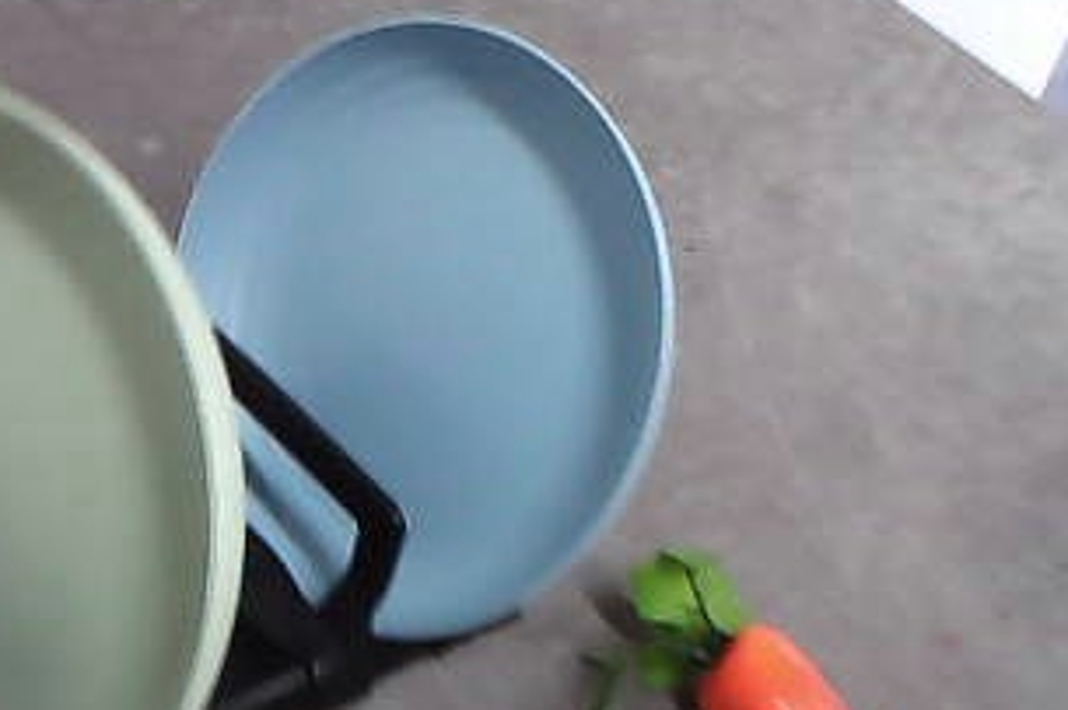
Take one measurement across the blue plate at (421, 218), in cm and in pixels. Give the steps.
Actual size ≈ 19.0 cm
Edges: (325, 48), (586, 547)
Apparent size = sqrt((586 - 325)^2 + (547 - 48)^2) = 563 px
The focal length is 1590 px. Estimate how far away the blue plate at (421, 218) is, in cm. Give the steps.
Distance = focal length * actual size / apparent size = 1590 * 19.0 / 563 = 53.7 cm
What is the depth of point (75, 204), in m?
0.397
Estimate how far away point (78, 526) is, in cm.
42.8
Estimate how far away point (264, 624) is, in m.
0.515
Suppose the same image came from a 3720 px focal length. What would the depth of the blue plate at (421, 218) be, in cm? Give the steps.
Distance = focal length * actual size / apparent size = 3720 * 19.0 / 563 = 125.5 cm
